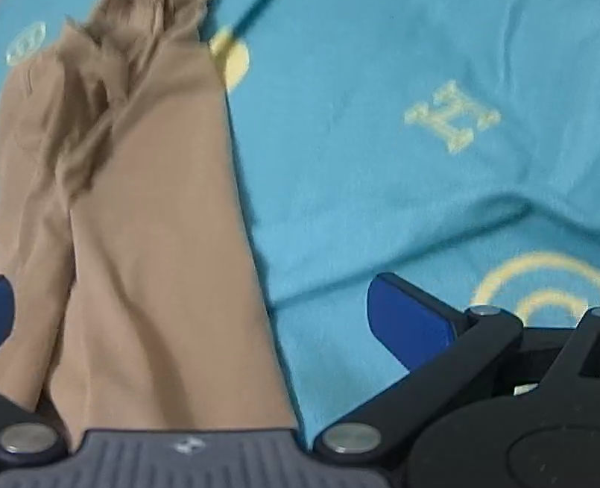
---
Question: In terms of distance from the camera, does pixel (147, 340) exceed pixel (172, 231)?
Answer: no

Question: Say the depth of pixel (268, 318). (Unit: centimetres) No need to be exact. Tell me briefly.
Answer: Approximately 28 centimeters.

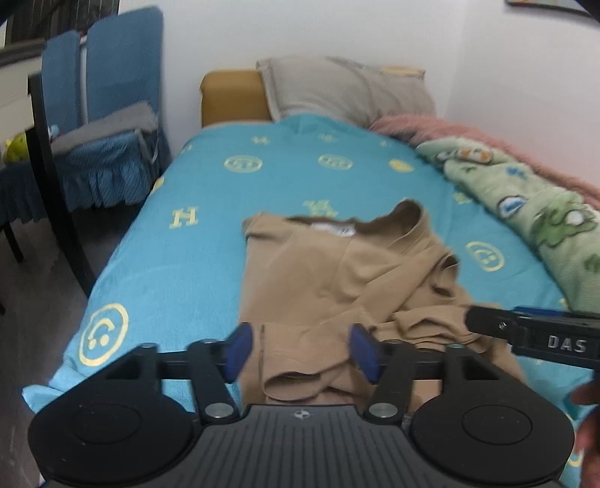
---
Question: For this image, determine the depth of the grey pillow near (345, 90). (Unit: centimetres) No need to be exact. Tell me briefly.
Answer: 81 centimeters from the camera.

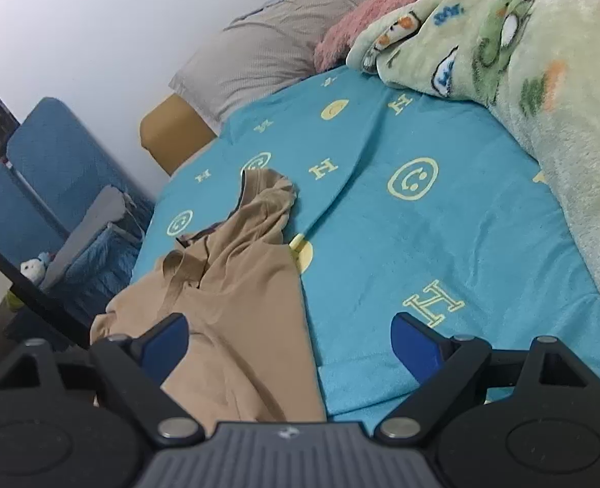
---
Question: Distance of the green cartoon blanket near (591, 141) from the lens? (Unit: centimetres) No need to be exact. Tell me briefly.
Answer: 19 centimeters, roughly.

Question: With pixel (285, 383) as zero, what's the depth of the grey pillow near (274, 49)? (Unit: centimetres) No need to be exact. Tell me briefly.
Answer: About 64 centimeters further away.

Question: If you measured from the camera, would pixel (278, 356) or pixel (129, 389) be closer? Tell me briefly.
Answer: Pixel (129, 389) is closest.

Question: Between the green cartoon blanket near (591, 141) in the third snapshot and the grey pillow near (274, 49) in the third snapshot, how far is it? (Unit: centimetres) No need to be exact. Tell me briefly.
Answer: Roughly 95 centimeters.

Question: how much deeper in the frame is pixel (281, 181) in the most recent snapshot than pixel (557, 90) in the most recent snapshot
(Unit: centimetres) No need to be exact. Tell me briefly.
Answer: It's 35 centimeters farther away.

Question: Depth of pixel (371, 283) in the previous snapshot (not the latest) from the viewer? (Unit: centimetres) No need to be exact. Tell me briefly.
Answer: Around 24 centimeters.

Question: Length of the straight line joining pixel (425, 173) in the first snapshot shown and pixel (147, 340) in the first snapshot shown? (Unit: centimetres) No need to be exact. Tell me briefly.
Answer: Somewhere around 17 centimeters.

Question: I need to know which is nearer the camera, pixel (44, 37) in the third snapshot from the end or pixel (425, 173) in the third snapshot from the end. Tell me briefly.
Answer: It looks like pixel (425, 173) in the third snapshot from the end is nearer.

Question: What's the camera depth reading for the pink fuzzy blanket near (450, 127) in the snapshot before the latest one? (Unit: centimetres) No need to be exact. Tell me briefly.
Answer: The depth is 67 centimeters.

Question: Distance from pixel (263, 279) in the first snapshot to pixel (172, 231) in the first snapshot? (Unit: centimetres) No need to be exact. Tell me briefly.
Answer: That's roughly 7 centimeters.

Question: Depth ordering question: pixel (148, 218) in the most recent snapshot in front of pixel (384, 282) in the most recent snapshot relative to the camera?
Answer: no

